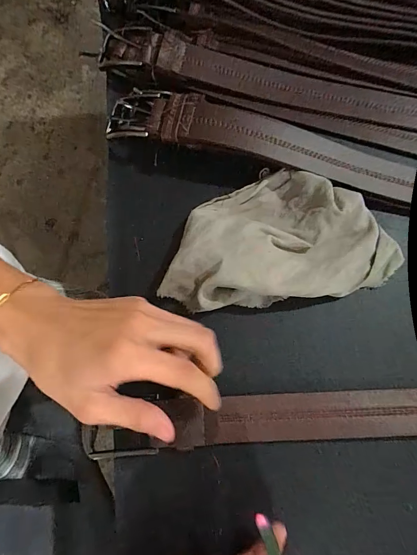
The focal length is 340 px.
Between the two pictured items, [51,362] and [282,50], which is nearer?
[51,362]

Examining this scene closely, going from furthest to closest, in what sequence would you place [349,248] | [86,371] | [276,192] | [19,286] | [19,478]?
[19,478] → [276,192] → [349,248] → [19,286] → [86,371]

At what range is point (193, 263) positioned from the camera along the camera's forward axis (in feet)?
0.841

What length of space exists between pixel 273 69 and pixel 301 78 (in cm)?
2.8

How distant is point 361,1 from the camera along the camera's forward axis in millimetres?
303

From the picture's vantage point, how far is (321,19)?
1.039 ft

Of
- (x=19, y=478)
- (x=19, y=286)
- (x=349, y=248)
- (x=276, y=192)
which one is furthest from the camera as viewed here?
(x=19, y=478)

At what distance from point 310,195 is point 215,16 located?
0.203 m

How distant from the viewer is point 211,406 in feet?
0.741

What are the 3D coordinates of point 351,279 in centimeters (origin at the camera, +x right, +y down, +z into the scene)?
(11.5, 0.1, 27.2)

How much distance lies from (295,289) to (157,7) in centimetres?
30.1

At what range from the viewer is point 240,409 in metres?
0.259

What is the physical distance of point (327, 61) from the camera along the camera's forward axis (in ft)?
1.089

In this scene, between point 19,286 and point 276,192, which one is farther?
point 276,192

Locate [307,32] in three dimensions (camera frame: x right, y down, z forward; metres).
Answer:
(0.096, -0.236, 0.325)

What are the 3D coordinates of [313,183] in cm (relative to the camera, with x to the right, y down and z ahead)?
(8.7, -7.8, 28.0)

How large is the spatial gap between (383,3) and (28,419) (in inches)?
21.36

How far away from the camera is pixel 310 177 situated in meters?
0.280

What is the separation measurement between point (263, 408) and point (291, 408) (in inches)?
0.87

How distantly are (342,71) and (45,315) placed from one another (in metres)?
0.347

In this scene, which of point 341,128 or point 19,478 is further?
point 19,478

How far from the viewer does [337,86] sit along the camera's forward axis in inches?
12.79

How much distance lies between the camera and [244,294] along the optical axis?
0.276m
